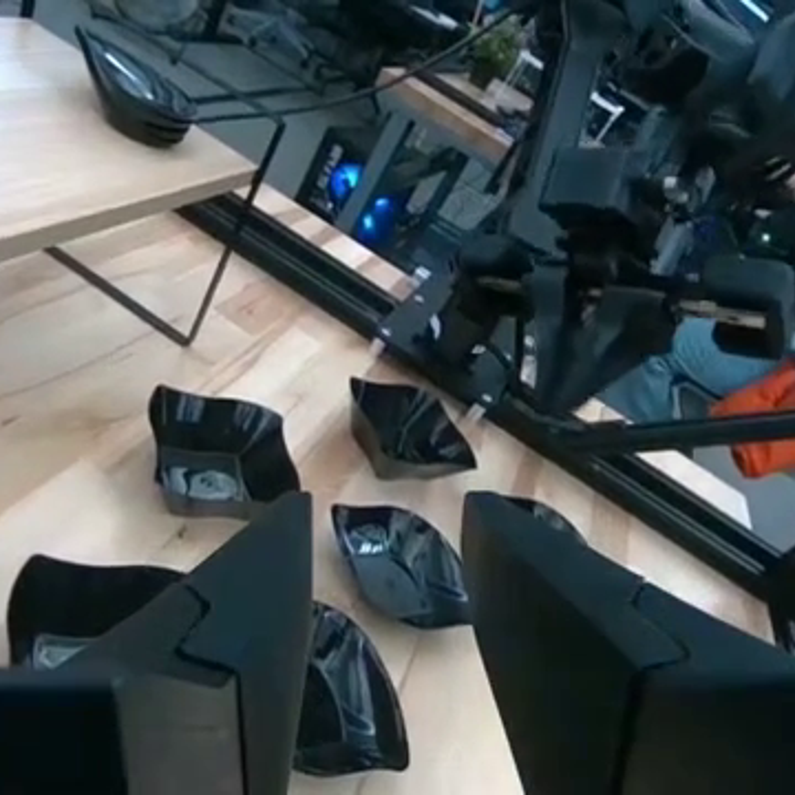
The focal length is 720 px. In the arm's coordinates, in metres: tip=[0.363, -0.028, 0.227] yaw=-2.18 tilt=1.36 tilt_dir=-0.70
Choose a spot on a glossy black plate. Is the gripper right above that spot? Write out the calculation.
Glossy black plate: at (226, 471)
Where the gripper would land: below the image
Offset right in the image ≈ 0.013 m
Offset up in the image ≈ 0.274 m
Image right, in the arm's axes = (cos(yaw), sin(yaw)) = (cos(-2.18), sin(-2.18)) = (-0.572, -0.820)
Image up, in the arm's axes = (-sin(yaw), cos(yaw)) = (0.820, -0.572)
Move = offset right · image right + offset up · image up = 0.013 · (-0.572, -0.820) + 0.274 · (0.820, -0.572) = (0.217, -0.167) m
Target = tip + move = (0.363, -0.028) + (0.217, -0.167) = (0.580, -0.195) m
Length of the move = √(0.217² + (-0.167)²) = 0.274 m
Lined up (within 0.02 m)? 0.274 ≥ 0.02, so no
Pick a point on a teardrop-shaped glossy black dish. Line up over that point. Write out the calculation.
Teardrop-shaped glossy black dish: at (403, 559)
Where the gripper would land: below the image
Offset right in the image ≈ 0.129 m
Offset up in the image ≈ 0.236 m
Image right, in the arm's axes = (cos(yaw), sin(yaw)) = (cos(-2.18), sin(-2.18)) = (-0.572, -0.820)
Image up, in the arm's axes = (-sin(yaw), cos(yaw)) = (0.820, -0.572)
Move = offset right · image right + offset up · image up = 0.129 · (-0.572, -0.820) + 0.236 · (0.820, -0.572) = (0.120, -0.241) m
Target = tip + move = (0.363, -0.028) + (0.120, -0.241) = (0.483, -0.269) m
Length of the move = √(0.120² + (-0.241)²) = 0.269 m
Lined up to begin with (within 0.02 m)? 0.269 ≥ 0.02, so no
